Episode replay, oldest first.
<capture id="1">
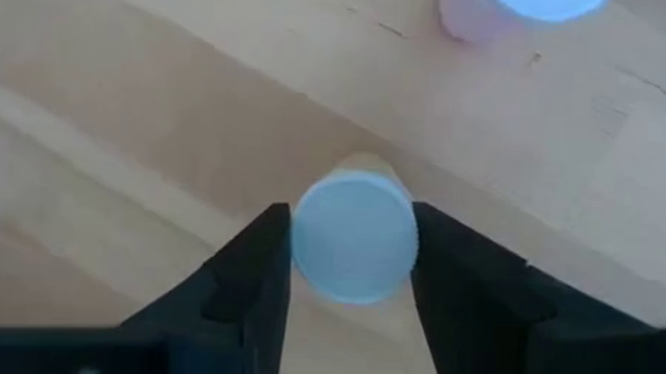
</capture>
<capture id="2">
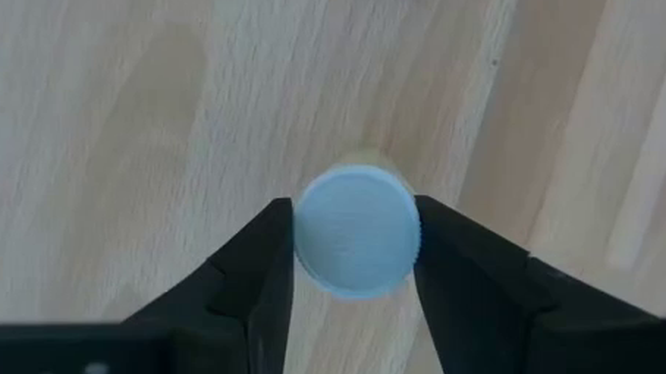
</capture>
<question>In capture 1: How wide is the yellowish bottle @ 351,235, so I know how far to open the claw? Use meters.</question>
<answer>About 0.028 m</answer>
